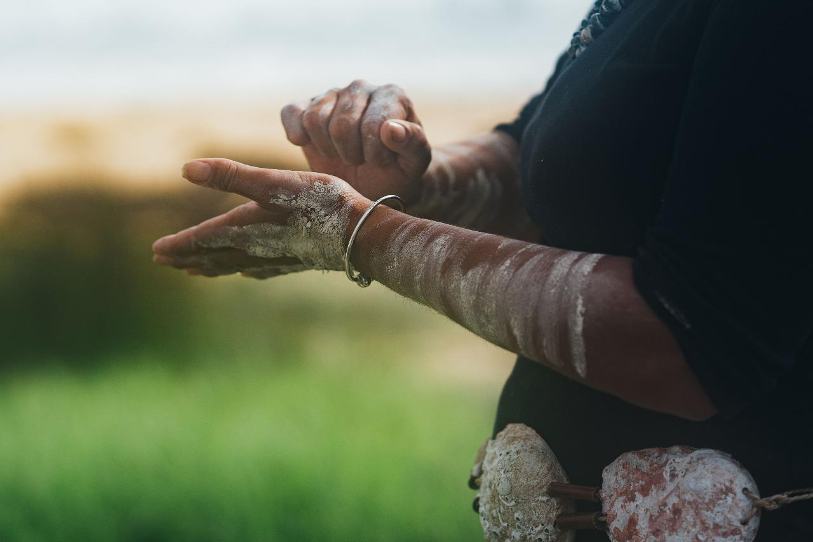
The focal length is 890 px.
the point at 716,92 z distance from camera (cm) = 46
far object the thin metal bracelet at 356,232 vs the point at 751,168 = thin metal bracelet at 356,232
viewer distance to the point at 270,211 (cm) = 64
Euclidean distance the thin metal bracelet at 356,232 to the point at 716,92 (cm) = 25
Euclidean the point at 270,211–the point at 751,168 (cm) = 33
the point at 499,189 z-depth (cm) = 85
